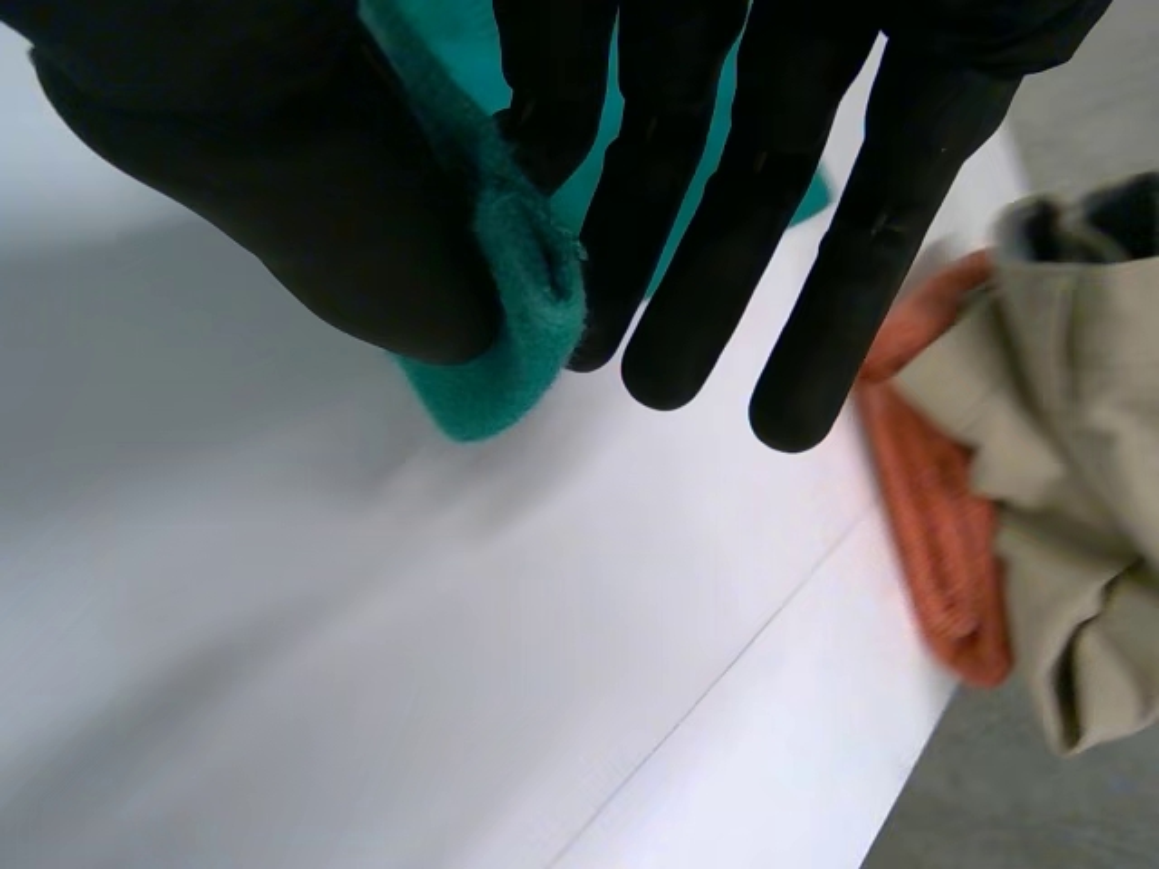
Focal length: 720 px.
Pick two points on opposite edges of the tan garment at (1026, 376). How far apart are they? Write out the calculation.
Physical size ≈ 23.6 cm
Endpoints: (1026, 203), (1026, 678)
Size in the image = 678 - 203 = 475 px
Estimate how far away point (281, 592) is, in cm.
18.5
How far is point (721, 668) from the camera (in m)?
0.282
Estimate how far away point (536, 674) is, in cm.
22.9
